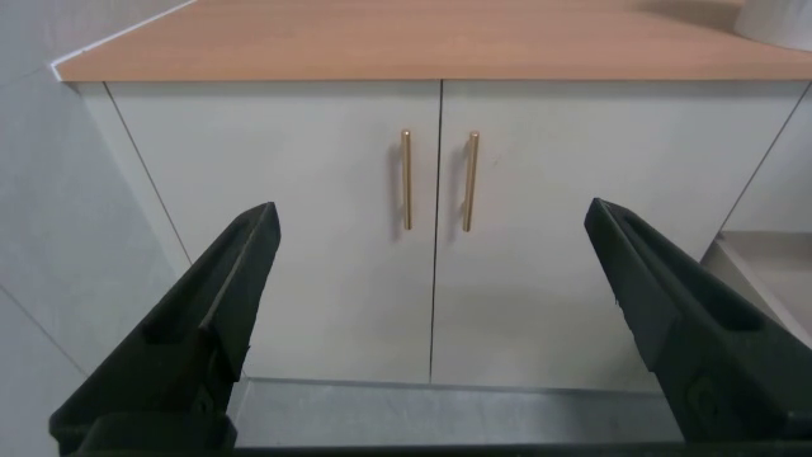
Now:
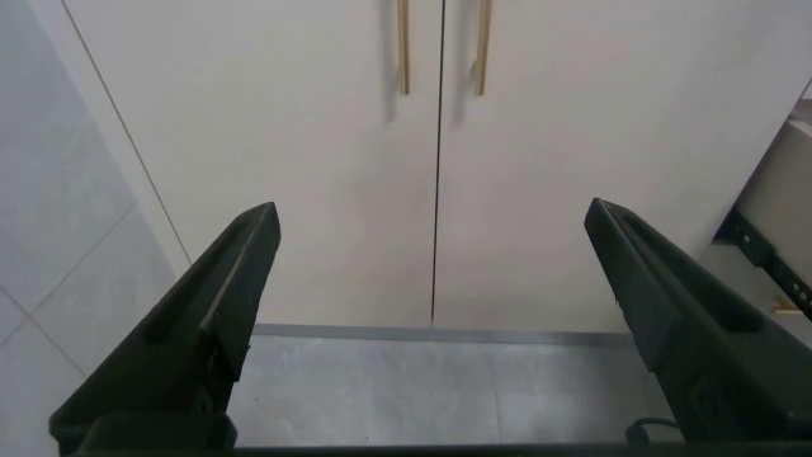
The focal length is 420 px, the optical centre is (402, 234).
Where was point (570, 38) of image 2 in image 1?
[539, 189]
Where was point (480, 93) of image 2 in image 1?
[467, 229]
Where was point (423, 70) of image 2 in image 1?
[422, 207]
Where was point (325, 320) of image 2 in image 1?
[337, 375]
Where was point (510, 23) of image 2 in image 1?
[491, 179]
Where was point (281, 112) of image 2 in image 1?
[306, 232]
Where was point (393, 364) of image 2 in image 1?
[396, 410]
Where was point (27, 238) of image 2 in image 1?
[108, 342]
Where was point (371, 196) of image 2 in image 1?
[378, 289]
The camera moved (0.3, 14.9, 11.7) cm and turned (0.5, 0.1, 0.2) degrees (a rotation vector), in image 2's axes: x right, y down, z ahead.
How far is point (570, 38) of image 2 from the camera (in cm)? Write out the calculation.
Same point in image 1: (539, 189)
Lens distortion: small
With the camera's turn undone = (539, 189) rotated by (-0.5, -0.1, -0.2) degrees = (538, 192)
Shift in y = 192 - 38 = 154 px
Pixels from centre = 192 - 234 = -42 px
Depth = (focal length × move down - pixels from centre × move ahead) / shift = (420 × 14.9 - (-42) × 11.7) / 154 = (6258 - (-491.4)) / 154 = 6749.4 / 154 = 43.8 cm
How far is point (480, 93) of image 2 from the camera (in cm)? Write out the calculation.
Same point in image 1: (467, 229)
Lens distortion: small
With the camera's turn undone = (467, 229) rotated by (-0.5, -0.1, -0.2) degrees = (466, 232)
Shift in y = 232 - 93 = 139 px
Pixels from centre = 232 - 234 = -2 px
Depth = (focal length × move down - pixels from centre × move ahead) / shift = (420 × 14.9 - (-2) × 11.7) / 139 = (6258 - (-23.4)) / 139 = 6281.4 / 139 = 45.2 cm
